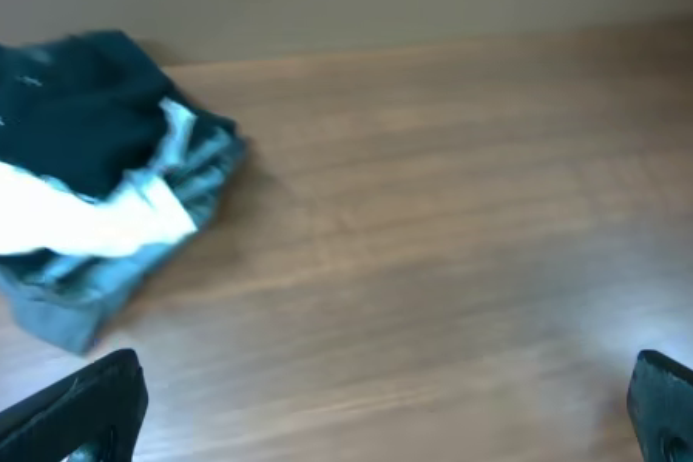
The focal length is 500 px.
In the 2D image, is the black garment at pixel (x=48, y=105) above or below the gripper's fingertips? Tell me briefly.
In the 2D image, the black garment at pixel (x=48, y=105) is above the gripper's fingertips.

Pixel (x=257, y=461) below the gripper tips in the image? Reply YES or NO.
YES.

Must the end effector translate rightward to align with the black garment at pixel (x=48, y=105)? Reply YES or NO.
NO.

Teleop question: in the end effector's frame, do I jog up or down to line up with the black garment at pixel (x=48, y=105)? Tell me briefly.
You'd move down.

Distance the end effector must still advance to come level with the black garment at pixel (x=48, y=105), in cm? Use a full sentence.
Along the gripper's pointing direction, the black garment at pixel (x=48, y=105) lies ahead of the fingertips by 32.3 centimeters.

